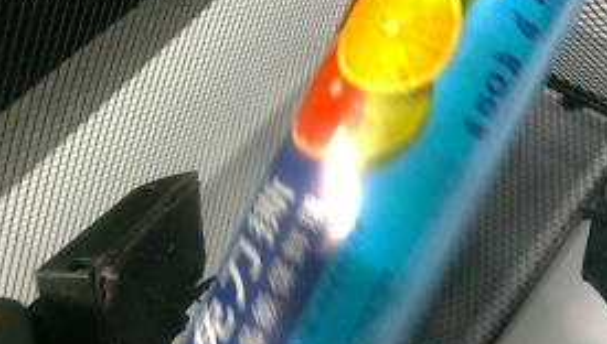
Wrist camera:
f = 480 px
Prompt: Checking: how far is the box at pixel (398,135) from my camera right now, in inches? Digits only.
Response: 4.3

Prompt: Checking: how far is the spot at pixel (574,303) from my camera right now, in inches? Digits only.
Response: 7.4

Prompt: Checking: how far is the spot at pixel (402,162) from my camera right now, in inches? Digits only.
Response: 4.3

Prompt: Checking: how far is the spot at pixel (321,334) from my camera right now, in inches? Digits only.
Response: 4.4

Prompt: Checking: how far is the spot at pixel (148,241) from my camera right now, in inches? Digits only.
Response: 3.0

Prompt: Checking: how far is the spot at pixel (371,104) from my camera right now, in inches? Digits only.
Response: 4.4

